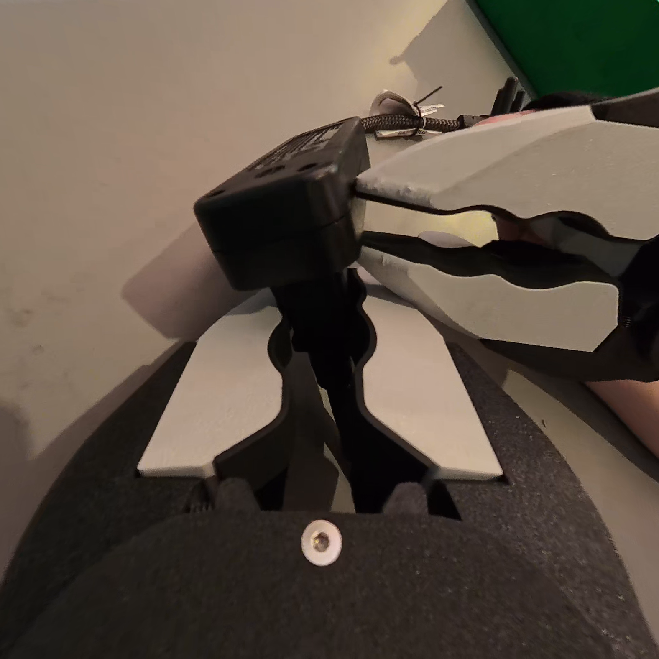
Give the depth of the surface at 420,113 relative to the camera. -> I'd estimate 234 millimetres.
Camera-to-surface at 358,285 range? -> Roughly 119 millimetres.
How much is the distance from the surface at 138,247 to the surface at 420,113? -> 214 millimetres or so.
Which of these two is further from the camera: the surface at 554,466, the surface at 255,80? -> The more distant is the surface at 255,80.
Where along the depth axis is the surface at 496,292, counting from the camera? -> The camera is 101 millimetres from the surface at 496,292.
